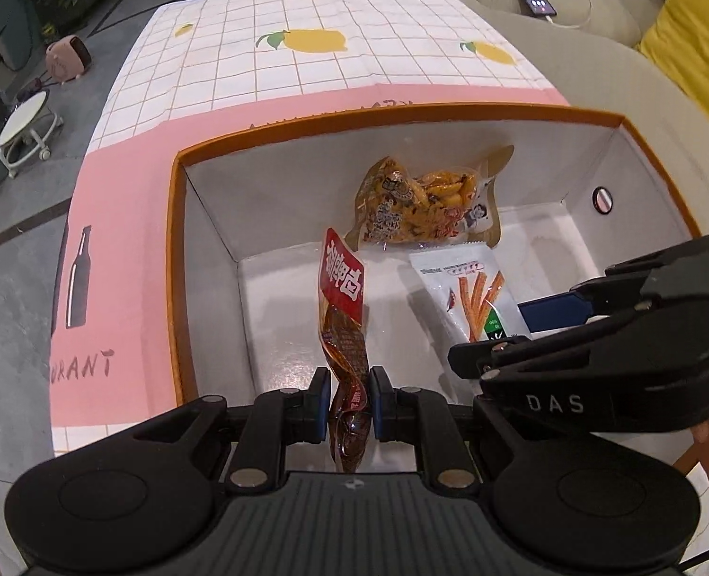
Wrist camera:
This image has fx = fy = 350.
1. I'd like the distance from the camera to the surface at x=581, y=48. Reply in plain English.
448 millimetres or so.
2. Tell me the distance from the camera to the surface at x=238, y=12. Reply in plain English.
424 millimetres, roughly.
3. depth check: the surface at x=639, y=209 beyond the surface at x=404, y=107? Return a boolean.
true
